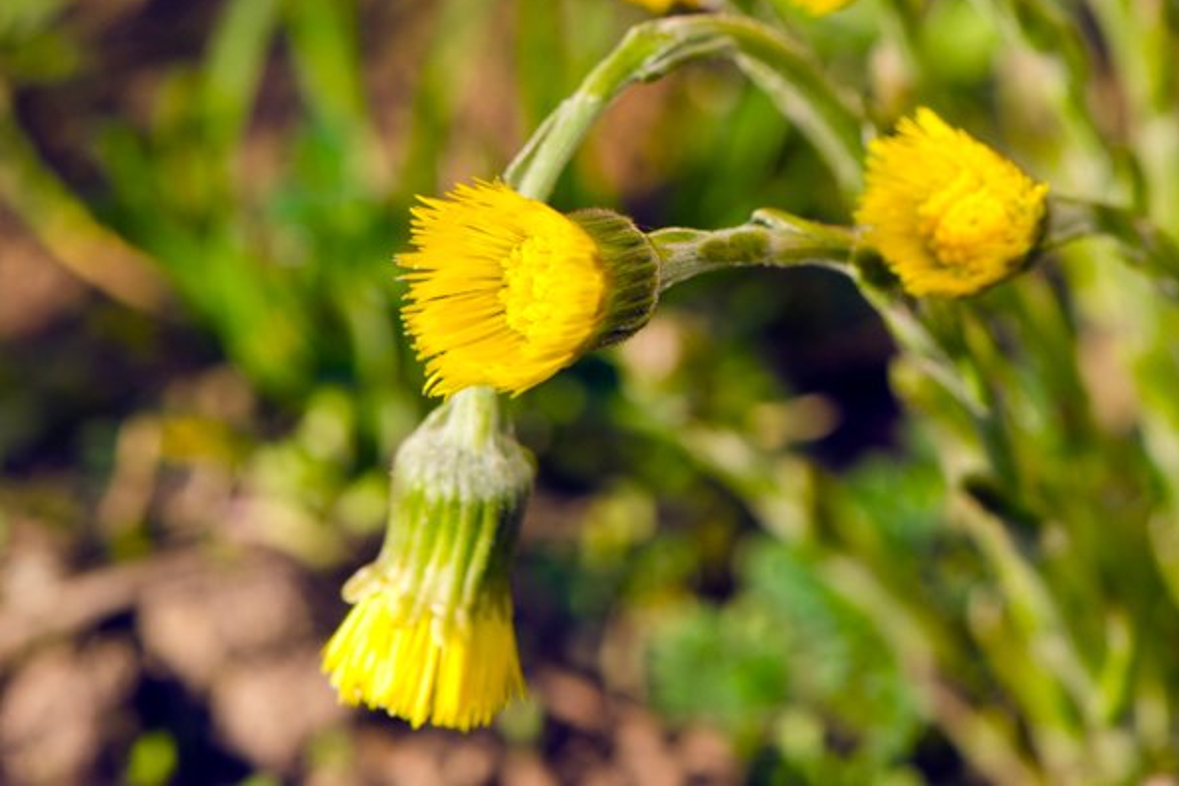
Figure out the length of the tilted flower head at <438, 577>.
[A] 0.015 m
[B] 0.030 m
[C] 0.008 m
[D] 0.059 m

B

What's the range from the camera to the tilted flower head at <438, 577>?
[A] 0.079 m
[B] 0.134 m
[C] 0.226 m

C

